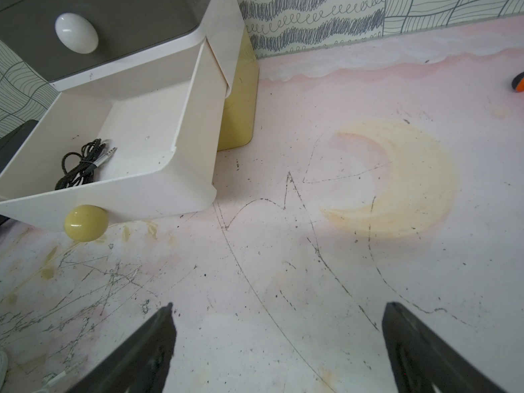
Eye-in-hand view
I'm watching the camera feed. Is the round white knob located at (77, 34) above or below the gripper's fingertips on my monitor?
In the image, the round white knob located at (77, 34) is above the gripper's fingertips.
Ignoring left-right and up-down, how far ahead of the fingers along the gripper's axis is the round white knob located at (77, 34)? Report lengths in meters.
The gripper's remaining advance to be level with the round white knob located at (77, 34) is 0.166m.
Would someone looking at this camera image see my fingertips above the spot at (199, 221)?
No.
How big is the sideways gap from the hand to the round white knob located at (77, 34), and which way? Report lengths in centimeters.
The horizontal offset in the image from the tool tip to the round white knob located at (77, 34) is 17.7cm to the left.
